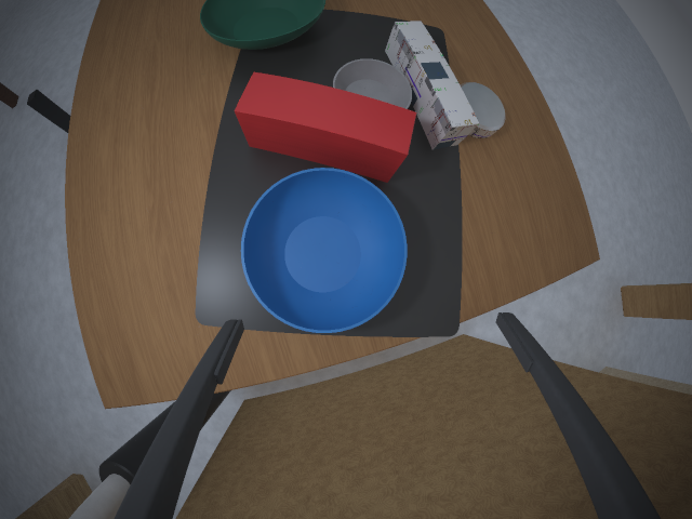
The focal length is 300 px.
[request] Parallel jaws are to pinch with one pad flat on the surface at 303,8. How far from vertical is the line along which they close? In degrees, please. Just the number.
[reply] 43
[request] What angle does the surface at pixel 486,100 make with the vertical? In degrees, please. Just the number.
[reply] 90
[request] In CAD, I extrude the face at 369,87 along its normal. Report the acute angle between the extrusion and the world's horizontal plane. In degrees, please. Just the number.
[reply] 90
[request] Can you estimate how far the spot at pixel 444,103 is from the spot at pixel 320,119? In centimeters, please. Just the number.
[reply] 15.8
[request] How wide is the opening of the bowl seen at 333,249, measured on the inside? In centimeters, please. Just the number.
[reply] 16.0
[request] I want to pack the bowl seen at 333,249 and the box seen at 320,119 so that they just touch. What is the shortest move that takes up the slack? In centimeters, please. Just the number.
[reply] 2.6
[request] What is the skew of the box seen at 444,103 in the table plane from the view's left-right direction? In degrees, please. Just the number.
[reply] 72
